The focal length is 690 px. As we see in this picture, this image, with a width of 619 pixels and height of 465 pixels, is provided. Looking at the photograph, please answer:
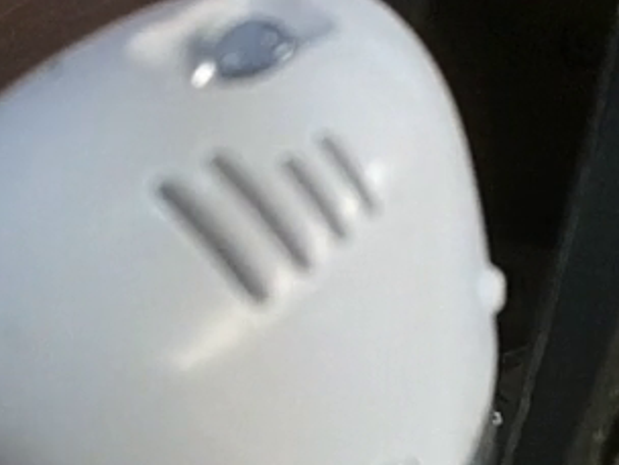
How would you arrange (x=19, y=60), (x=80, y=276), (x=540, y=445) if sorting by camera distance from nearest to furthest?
(x=80, y=276) → (x=540, y=445) → (x=19, y=60)

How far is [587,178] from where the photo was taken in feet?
0.20

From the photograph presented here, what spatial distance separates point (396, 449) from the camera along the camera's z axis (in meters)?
0.04

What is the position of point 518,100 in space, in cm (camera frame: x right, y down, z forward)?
(2.9, -1.9, 9.4)

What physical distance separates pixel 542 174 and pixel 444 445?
0.221ft

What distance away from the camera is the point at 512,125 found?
9.6 centimetres

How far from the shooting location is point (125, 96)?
3.0 cm

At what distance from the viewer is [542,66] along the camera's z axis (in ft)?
0.29

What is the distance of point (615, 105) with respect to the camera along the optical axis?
0.07 meters

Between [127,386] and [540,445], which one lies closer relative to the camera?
[127,386]

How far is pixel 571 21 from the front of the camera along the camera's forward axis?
0.277 feet

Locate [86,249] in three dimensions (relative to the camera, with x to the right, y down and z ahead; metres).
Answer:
(-0.009, 0.001, 0.027)

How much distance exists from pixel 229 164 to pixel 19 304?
11 mm

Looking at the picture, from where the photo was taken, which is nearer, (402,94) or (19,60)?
(402,94)

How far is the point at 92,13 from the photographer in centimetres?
39.6

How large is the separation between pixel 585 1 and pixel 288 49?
65 millimetres

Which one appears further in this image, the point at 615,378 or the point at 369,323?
the point at 615,378

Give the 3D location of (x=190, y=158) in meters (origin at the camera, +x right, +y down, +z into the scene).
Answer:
(-0.005, -0.003, 0.029)

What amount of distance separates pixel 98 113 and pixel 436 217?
0.02 metres

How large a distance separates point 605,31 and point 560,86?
0.034 ft

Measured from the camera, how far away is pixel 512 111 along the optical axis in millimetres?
95

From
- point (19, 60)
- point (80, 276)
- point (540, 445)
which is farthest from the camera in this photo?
point (19, 60)
